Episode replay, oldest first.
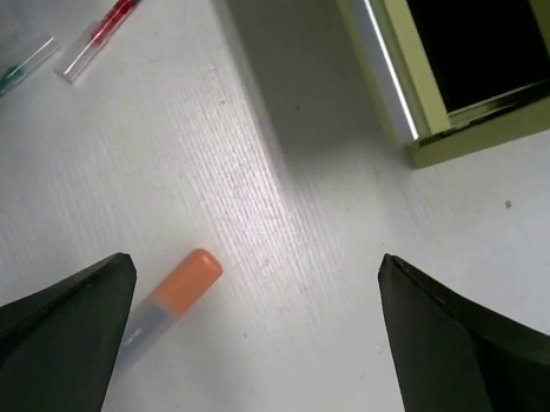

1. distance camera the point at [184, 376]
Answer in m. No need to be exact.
0.30
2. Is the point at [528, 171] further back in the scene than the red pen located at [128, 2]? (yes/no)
yes
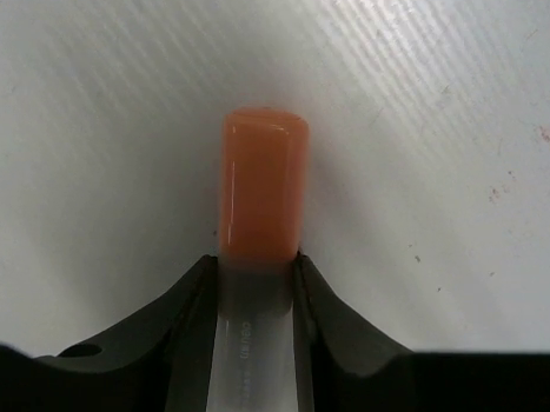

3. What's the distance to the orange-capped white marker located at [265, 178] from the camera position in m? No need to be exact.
0.13
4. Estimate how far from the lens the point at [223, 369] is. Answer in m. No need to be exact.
0.16
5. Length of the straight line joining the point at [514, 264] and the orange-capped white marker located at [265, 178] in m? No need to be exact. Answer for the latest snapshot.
0.09
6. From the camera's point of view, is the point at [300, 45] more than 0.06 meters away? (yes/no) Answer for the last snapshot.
yes
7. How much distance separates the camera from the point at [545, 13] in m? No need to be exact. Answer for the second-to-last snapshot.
0.21
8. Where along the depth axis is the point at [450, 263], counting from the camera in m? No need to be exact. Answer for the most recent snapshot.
0.15
